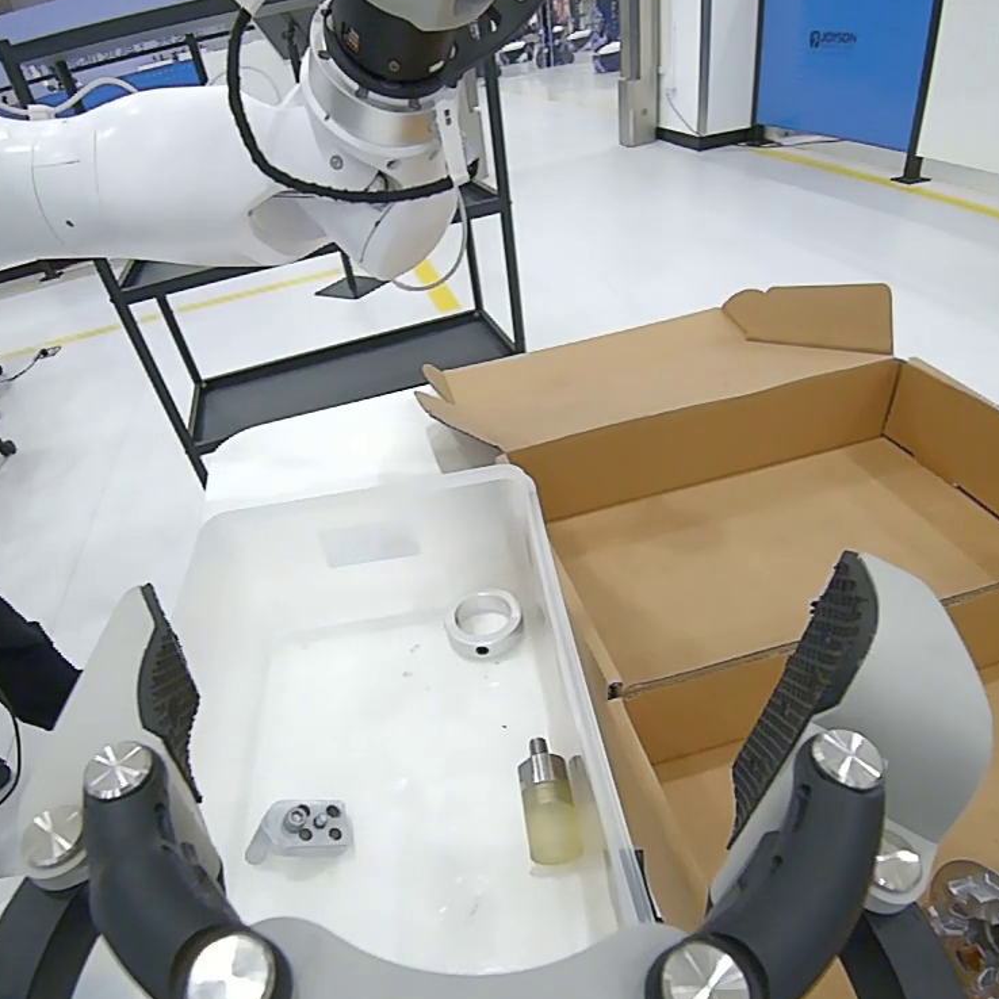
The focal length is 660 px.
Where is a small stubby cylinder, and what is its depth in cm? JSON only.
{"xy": [551, 808], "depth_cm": 30.2}
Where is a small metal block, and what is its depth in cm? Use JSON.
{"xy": [303, 825], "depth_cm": 31.0}
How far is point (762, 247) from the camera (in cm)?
281.1
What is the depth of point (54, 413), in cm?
262.0
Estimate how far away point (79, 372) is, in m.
2.902
